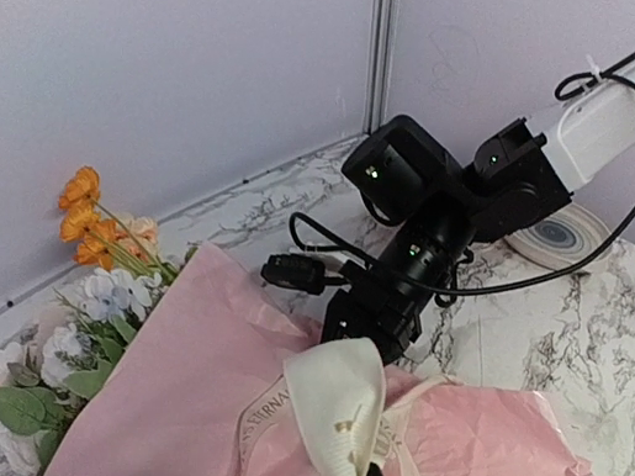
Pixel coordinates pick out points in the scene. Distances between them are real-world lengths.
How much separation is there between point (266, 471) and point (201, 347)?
11.3 cm

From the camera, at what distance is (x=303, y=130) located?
760 millimetres

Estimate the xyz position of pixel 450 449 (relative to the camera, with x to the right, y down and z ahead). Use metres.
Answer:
(0.092, 0.148, 0.255)

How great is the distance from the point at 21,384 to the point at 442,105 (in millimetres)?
809

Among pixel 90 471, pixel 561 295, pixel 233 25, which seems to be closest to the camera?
pixel 90 471

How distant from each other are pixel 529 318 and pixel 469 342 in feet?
0.28

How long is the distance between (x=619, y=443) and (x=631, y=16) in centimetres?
60.8

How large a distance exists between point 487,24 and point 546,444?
68.8 centimetres

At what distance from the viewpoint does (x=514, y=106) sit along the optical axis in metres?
0.68

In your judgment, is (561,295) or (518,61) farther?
(518,61)

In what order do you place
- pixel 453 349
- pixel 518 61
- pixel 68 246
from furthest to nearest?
pixel 518 61 > pixel 68 246 > pixel 453 349

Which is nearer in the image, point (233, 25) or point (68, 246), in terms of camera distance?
point (68, 246)

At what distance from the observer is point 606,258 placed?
1.646 feet

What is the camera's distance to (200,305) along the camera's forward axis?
1.135 feet

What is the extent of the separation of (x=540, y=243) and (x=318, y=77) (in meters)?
0.48

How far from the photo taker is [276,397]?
0.999 feet

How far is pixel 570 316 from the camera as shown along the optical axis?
0.41 m

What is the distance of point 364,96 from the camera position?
0.85m

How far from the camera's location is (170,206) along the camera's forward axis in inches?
23.75

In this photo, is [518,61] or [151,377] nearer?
[151,377]

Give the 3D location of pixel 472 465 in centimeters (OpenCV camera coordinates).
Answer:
(10.4, 15.5, 24.0)

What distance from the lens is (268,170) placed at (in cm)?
69.4

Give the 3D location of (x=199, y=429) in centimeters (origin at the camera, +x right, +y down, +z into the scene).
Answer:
(-8.4, 13.1, 26.0)
